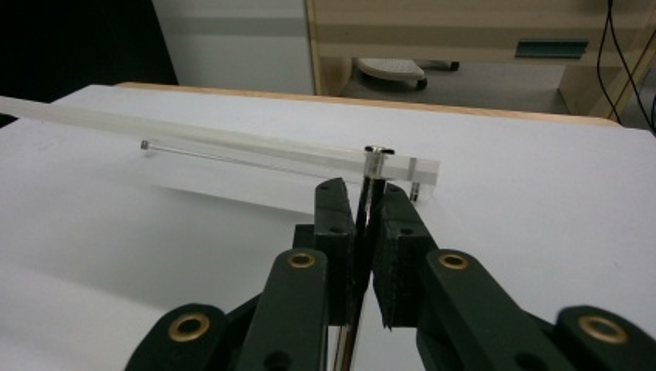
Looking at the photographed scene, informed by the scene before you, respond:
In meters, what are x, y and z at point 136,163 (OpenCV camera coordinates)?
(-0.212, -0.025, 0.373)

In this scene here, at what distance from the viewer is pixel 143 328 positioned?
0.219 meters

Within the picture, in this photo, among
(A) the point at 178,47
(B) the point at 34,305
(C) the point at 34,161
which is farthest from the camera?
(A) the point at 178,47

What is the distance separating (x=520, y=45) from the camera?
1.203m

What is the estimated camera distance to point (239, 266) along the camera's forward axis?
0.253 metres

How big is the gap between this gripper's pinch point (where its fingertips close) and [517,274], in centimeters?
17.9

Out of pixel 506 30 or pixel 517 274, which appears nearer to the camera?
pixel 517 274

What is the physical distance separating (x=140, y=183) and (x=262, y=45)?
119.8 centimetres

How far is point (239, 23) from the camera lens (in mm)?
1337

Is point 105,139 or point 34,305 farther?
point 105,139

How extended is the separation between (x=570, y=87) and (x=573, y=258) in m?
1.710

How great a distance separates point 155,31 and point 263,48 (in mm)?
405

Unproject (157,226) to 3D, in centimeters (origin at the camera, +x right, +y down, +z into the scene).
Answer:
(-14.9, 3.6, 29.2)

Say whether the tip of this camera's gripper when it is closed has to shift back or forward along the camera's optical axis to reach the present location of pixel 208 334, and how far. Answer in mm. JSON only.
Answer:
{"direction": "back", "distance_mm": 60}

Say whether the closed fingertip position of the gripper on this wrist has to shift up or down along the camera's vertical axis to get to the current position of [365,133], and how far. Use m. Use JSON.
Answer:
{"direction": "up", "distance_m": 0.065}

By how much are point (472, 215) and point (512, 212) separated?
0.033 metres

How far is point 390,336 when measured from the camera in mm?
205

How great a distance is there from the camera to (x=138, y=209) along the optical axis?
0.312 meters

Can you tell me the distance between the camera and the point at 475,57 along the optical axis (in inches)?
50.61

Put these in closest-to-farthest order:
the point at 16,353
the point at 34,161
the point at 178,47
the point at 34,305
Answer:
the point at 16,353 < the point at 34,305 < the point at 34,161 < the point at 178,47

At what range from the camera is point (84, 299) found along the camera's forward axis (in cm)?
24.0

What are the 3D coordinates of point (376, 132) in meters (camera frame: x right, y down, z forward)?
(0.056, -0.061, 0.385)

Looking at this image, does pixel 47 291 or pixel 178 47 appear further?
pixel 178 47

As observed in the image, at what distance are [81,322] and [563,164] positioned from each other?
0.418 meters

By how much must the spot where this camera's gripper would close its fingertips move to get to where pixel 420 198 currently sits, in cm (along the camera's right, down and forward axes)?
(7.3, 0.5, 18.4)

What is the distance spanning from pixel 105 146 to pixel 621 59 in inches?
59.06

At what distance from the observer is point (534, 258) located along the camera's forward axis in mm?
240
